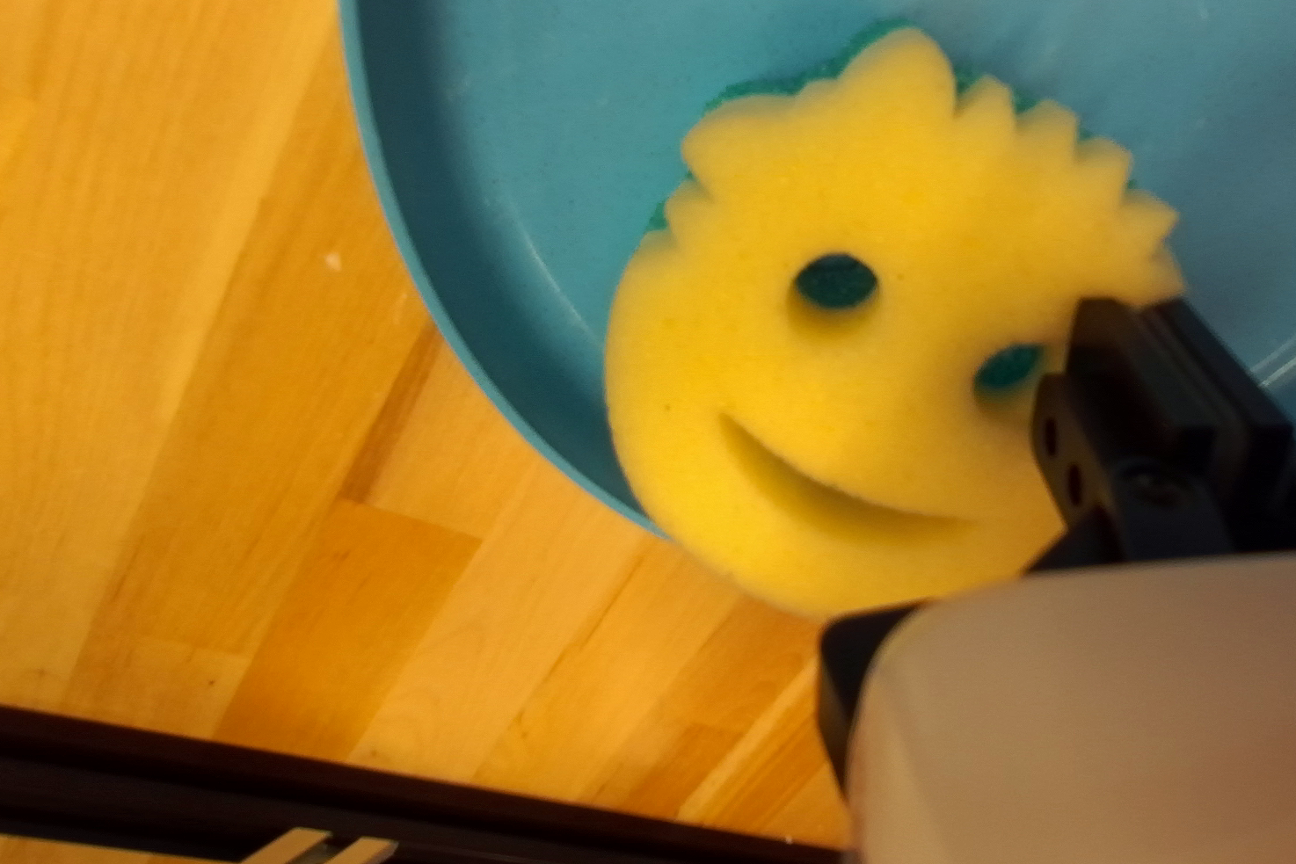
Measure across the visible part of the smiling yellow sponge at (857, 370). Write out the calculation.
Real span ~ 9.6 cm
Edge pixels: (751, 594), (996, 79)
Apparent span = sqrt((996 - 751)**2 + (594 - 79)**2) = 570 px
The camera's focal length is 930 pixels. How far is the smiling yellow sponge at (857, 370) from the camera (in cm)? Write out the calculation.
Distance from the camera = focal length * real span / apparent span = 930 * 9.6 / 570 = 15.7 cm
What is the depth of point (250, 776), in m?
0.244
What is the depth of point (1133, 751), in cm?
6.5
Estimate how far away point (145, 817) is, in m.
0.231
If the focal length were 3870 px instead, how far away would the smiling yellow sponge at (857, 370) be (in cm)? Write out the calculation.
Distance from the camera = focal length * real span / apparent span = 3870 * 9.6 / 570 = 65.2 cm
